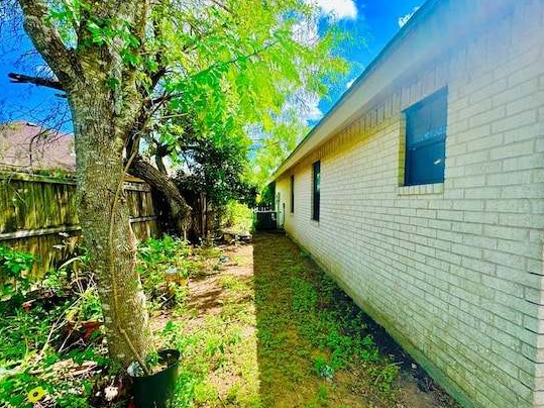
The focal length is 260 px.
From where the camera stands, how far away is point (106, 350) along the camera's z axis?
271 centimetres

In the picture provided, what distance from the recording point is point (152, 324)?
359 cm

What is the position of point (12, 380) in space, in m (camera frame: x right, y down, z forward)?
(-1.94, 1.33, 1.85)

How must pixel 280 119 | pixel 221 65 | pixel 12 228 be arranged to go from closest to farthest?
pixel 221 65, pixel 12 228, pixel 280 119

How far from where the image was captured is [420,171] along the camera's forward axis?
9.77 feet

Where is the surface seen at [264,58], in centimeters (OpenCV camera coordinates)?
(-6, -123, 223)

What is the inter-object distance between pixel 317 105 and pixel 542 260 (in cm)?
635

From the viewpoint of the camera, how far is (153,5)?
3312mm

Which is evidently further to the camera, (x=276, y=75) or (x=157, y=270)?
(x=157, y=270)

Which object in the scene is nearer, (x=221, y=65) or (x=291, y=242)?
(x=221, y=65)

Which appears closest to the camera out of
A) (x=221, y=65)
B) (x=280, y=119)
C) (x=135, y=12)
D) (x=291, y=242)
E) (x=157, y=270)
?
(x=221, y=65)

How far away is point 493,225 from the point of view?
1882mm

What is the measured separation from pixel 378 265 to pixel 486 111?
2.24 meters

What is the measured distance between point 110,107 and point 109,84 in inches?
6.7

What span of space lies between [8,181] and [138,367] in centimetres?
296

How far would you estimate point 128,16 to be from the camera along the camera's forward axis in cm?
223

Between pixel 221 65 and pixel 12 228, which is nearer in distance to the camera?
pixel 221 65

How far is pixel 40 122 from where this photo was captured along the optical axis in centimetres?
391

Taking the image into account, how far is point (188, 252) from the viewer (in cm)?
682

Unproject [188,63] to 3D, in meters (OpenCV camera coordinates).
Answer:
(-1.05, -1.75, 3.28)

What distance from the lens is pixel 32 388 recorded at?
186 cm

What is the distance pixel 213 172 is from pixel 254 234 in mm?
4532

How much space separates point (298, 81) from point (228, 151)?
23.5ft
